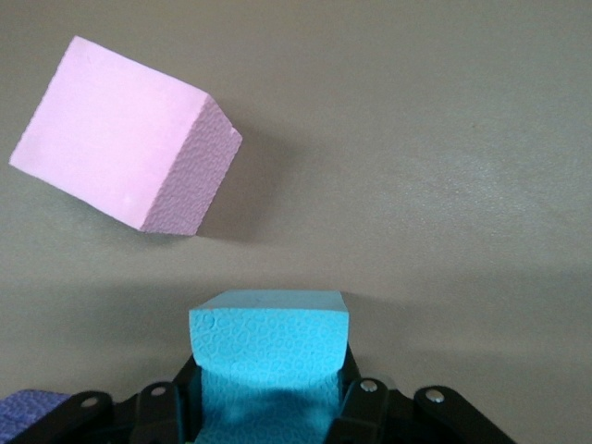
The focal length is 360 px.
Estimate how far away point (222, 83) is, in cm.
19.9
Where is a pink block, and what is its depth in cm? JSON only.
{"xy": [120, 134], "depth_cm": 13.8}
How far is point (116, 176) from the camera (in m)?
0.137
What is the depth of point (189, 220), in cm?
17.5
